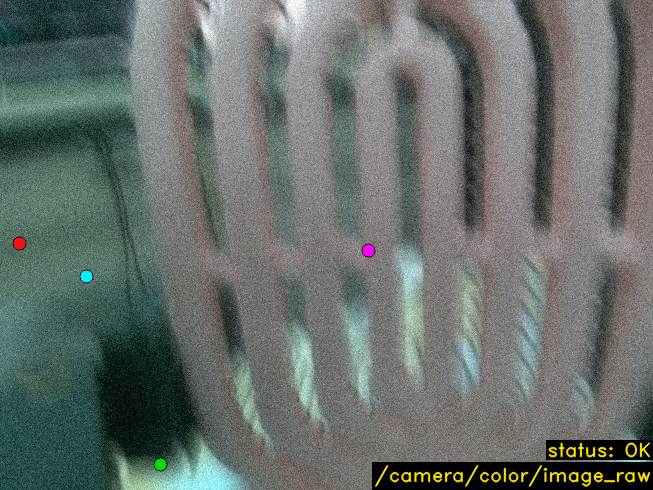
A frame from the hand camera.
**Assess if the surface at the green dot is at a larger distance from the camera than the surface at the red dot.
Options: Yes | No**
No

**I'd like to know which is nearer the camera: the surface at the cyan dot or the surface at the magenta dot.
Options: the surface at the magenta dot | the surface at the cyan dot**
the surface at the magenta dot

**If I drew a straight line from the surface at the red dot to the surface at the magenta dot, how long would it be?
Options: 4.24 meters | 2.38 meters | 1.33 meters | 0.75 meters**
1.33 meters

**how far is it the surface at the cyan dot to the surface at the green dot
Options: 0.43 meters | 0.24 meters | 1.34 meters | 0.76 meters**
1.34 meters

